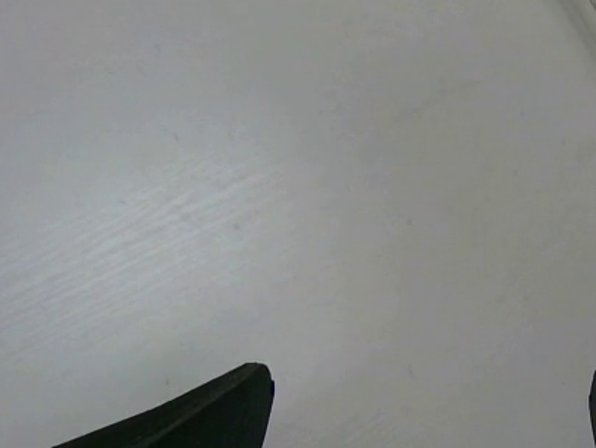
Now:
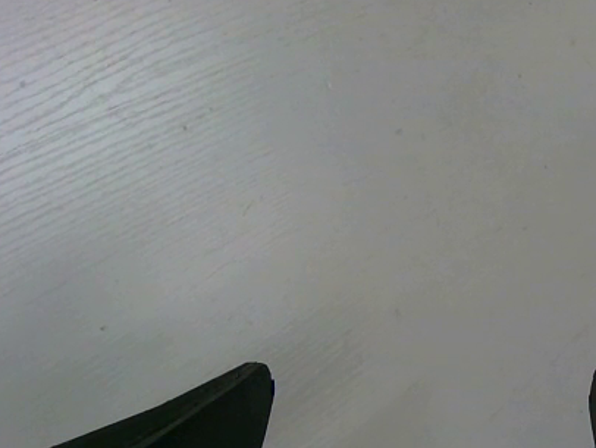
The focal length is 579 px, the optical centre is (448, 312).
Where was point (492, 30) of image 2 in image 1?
[489, 137]
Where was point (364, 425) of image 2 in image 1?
out of view
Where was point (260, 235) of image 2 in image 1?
[294, 308]
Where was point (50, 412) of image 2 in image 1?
hidden
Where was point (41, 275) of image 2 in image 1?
[125, 340]
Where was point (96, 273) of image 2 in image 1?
[165, 339]
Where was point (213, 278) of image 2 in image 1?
[255, 343]
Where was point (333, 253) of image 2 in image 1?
[355, 322]
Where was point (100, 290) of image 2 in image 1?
[167, 352]
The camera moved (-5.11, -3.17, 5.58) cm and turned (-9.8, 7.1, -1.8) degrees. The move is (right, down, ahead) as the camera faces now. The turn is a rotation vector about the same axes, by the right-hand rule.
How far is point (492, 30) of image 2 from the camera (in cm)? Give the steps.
Same point in image 1: (489, 137)
Lens distortion: small
Corrected for the turn = (489, 137) rotated by (9.8, -7.1, 1.8) degrees = (425, 23)
Parallax in x = 425 − 492 = -67 px
Pixels from centre = 425 − 448 = -23 px
Depth = (focal length × move right − pixels from centre × move ahead) / parallax = (579 × (-5.11) − (-23) × 5.58) / (-67) = (-2958.69 − (-128.34)) / (-67) = -2830.35 / (-67) = 42.2 cm
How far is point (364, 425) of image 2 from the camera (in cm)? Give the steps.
Same point in image 1: out of view, so can't triangulate
Estimated depth ≈ 37.9 cm
